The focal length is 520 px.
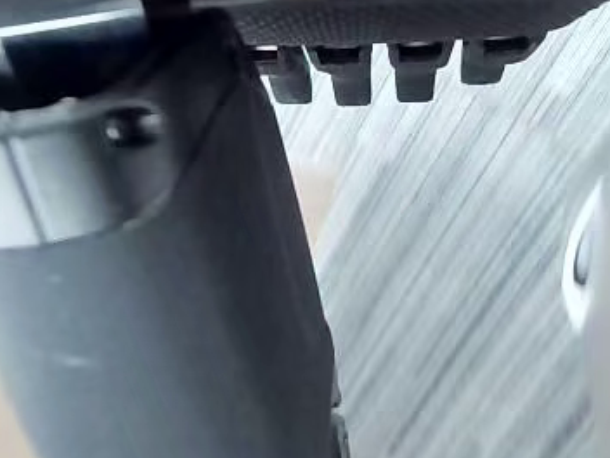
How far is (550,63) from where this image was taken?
0.571m

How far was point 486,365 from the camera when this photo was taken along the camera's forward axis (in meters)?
0.618

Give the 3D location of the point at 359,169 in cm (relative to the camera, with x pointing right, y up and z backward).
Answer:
(7.9, 8.6, -74.2)

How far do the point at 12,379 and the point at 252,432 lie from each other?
2.6cm

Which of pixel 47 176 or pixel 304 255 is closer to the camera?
pixel 47 176

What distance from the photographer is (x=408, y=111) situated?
2.269 ft

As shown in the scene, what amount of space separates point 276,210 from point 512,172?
1.952 feet

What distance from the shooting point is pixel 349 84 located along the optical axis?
130 millimetres

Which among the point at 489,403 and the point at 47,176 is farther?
the point at 489,403

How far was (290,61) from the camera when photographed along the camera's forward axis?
0.115m

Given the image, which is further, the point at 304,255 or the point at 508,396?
the point at 508,396

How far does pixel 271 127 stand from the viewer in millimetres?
68

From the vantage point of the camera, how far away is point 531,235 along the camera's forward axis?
0.585 meters

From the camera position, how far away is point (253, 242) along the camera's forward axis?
0.198 ft

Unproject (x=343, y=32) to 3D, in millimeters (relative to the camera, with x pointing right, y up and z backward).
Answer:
(6, 29, -75)

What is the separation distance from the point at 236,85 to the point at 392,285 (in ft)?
2.174

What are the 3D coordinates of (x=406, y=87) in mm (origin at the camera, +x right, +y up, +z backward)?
(27, 38, -135)

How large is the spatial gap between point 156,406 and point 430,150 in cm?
64.9

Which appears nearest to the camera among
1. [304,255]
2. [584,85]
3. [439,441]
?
[304,255]

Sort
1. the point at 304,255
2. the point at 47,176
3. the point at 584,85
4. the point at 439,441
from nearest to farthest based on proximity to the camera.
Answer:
the point at 47,176 < the point at 304,255 < the point at 584,85 < the point at 439,441

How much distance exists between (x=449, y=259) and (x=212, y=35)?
627mm

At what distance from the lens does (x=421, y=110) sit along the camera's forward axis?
67.7cm
